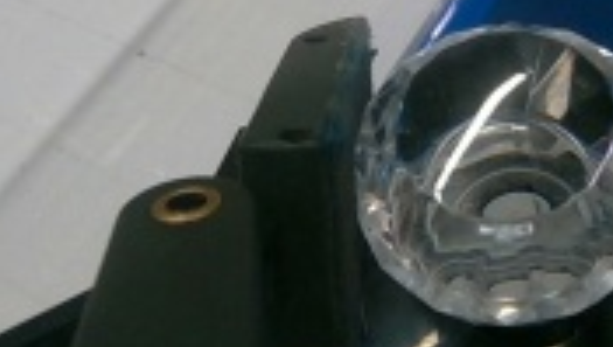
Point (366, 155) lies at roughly 9 cm from the camera.
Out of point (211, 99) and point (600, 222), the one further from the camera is point (211, 99).
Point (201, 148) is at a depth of 18 cm.
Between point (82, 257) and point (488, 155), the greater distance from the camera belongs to point (82, 257).
